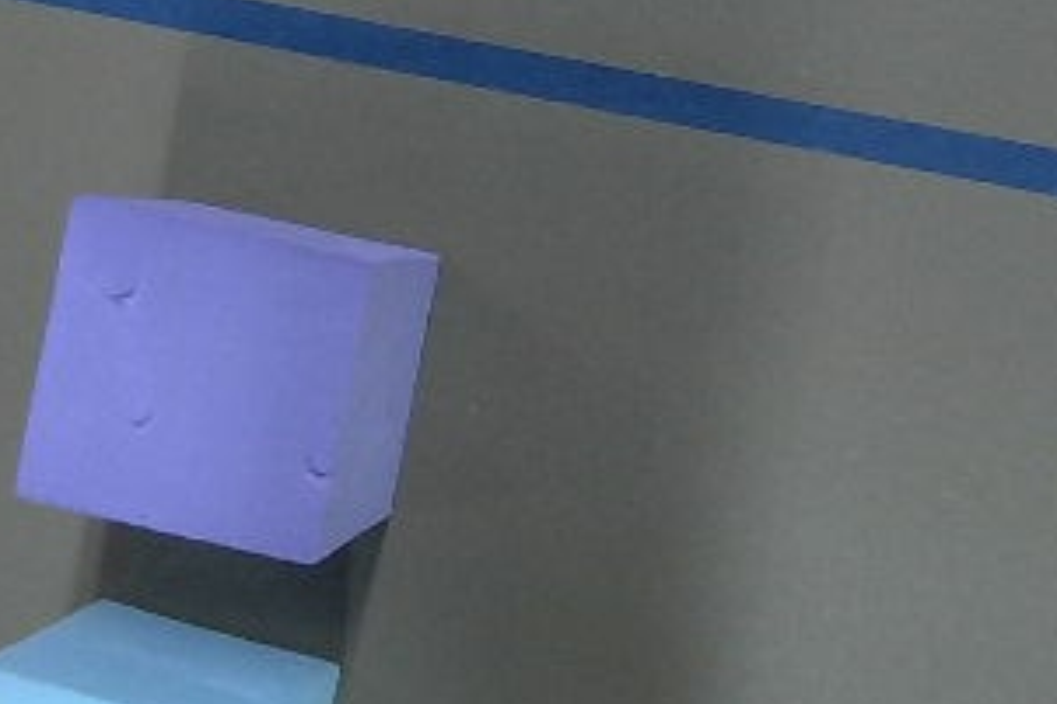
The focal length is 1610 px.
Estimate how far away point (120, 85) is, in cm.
37.1
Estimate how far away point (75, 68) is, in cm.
37.2
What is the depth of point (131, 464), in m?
0.311
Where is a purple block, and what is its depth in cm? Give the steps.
Location: (225, 383)
Edges: (47, 342), (407, 414)
Size in pixels = sqrt((407 - 47)^2 + (414 - 342)^2) = 367 px
True size ≈ 7.6 cm
Distance = focal length * true size / size in pixels = 1610 * 7.6 / 367 = 33.3 cm
